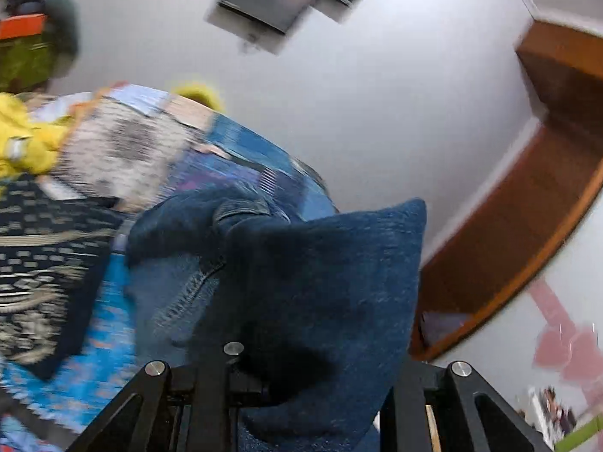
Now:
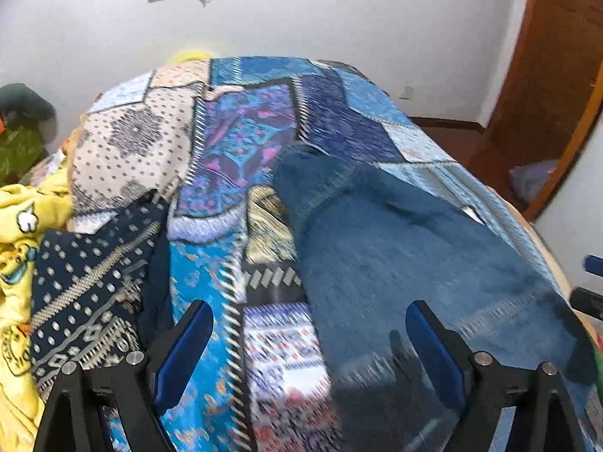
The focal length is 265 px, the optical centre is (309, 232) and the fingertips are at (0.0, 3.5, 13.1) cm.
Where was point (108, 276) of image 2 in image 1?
[56, 248]
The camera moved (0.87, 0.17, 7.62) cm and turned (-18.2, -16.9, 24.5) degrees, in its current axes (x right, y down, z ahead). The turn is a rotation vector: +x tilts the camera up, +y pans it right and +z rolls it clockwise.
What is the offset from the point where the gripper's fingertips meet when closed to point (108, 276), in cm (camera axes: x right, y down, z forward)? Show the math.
Same point in image 1: (56, 248)
Lens distortion: too large to triangulate
Estimated depth ≈ 24.1 cm
Right of the camera ≈ -23.6 cm
Down from the camera ≈ 5.1 cm
From the fingertips = (right, down, depth) - fingertips = (-23.6, 5.1, 24.1) - (0.0, 3.5, 13.1) = (-23.6, 1.6, 11.0) cm
Would closing now pinch that exact spot? no
